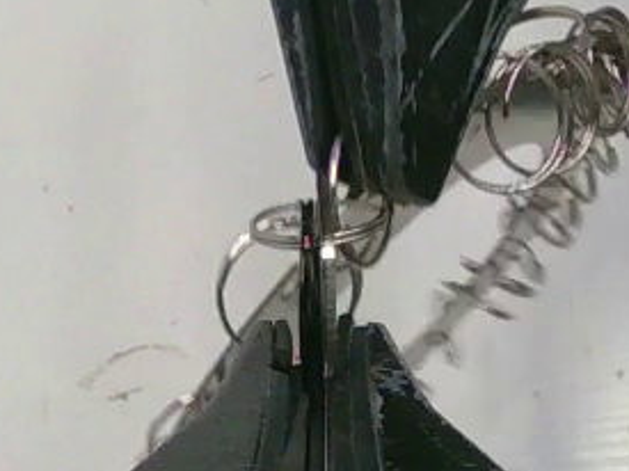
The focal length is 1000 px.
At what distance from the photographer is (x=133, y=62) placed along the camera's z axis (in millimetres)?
437

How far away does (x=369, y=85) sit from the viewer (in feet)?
0.42

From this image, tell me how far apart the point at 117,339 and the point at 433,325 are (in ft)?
0.43

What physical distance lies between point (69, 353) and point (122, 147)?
0.09 m

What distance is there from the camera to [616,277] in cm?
34.3

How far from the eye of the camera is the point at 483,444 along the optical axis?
0.35 m

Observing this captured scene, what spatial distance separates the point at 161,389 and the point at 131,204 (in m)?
0.08

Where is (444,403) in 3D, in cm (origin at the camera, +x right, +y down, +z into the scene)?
(4.7, 6.0, 35.4)

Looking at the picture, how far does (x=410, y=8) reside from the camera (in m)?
0.13

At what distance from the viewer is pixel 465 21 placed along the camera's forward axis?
5.51 inches

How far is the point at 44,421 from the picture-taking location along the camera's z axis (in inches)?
16.08

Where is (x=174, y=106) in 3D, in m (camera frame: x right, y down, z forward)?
(-0.059, -0.055, 0.424)

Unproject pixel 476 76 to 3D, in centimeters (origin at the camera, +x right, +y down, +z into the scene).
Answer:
(2.3, -2.3, 14.2)

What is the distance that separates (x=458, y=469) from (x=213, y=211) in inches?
12.69

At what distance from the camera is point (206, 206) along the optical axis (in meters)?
0.41

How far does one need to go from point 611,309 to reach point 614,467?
0.05 metres

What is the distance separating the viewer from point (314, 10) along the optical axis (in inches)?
5.10
